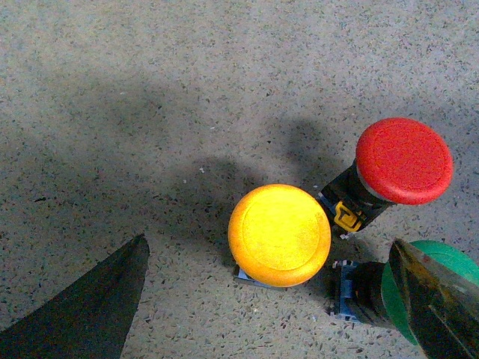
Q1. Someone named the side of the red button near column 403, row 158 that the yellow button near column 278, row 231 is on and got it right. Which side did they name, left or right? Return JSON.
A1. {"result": "left"}

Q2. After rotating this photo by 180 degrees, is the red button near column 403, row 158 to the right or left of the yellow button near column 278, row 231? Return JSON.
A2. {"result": "left"}

